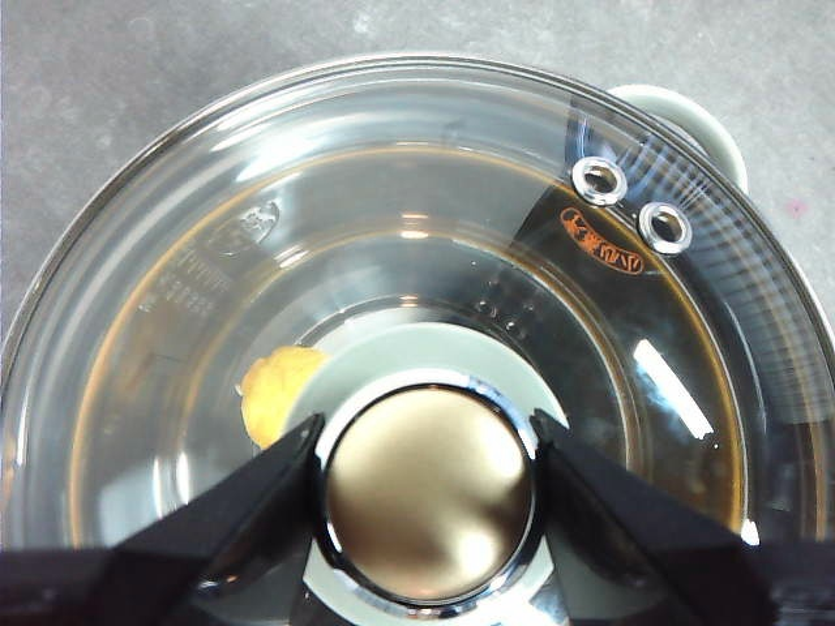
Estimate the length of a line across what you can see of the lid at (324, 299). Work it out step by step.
Actual span: about 21.8 cm
Edges: (26, 302), (810, 296)
Span in the image = sqrt((810 - 26)^2 + (302 - 296)^2) = 784 px
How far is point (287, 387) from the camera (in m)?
0.203
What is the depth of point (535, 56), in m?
0.344
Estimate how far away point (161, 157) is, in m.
0.166
